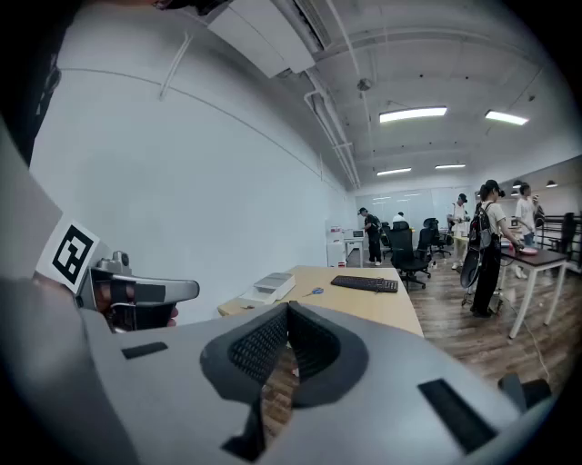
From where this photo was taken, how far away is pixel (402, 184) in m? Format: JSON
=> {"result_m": 4.15}
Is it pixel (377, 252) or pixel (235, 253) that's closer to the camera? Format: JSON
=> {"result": "pixel (235, 253)"}
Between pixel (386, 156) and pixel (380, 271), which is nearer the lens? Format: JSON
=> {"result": "pixel (380, 271)"}
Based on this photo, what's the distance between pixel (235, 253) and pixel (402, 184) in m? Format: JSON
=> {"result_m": 5.99}
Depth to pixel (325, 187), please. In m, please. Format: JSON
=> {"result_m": 2.67}
